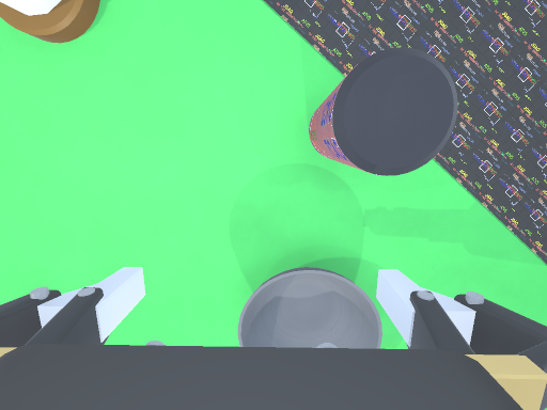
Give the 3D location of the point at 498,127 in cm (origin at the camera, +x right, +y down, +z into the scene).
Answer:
(91.1, -31.4, 106.7)

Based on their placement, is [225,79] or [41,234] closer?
[225,79]

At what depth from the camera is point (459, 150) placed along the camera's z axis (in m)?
1.094

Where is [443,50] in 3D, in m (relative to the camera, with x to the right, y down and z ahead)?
(0.656, -0.594, 1.014)

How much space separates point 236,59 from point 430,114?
18.0cm

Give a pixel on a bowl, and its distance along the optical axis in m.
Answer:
(310, 312), 0.280 m

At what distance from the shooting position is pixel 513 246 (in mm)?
257

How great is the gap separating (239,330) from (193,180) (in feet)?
0.483

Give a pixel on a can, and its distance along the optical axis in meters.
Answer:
(388,113), 0.110 meters

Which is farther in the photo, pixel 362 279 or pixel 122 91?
pixel 362 279

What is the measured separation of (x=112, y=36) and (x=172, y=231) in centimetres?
18.3

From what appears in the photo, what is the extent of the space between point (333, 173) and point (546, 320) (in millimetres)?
273

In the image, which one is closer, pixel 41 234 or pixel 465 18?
pixel 41 234

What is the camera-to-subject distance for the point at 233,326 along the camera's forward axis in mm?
294

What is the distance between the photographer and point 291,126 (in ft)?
0.794

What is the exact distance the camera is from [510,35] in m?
0.992

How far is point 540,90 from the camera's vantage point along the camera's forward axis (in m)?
1.029

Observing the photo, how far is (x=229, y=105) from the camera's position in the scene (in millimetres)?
240

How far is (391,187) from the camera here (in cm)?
25.0
